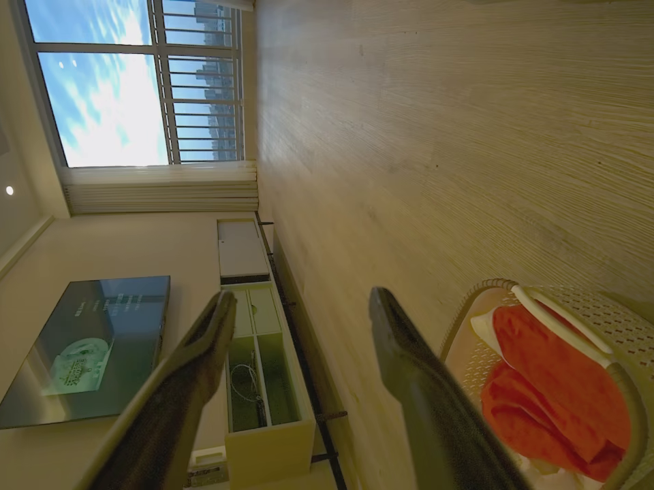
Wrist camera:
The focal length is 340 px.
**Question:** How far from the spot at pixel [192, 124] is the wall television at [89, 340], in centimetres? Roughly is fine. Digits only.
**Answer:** 271

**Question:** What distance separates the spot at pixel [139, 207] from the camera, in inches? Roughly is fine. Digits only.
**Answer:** 145

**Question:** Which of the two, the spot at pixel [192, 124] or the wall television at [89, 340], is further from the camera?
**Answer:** spot at pixel [192, 124]

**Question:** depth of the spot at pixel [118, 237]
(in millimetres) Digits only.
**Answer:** 3224

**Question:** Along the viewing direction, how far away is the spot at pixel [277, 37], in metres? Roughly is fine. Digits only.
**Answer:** 2.28

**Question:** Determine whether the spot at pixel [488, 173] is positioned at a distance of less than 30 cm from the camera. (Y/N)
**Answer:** N

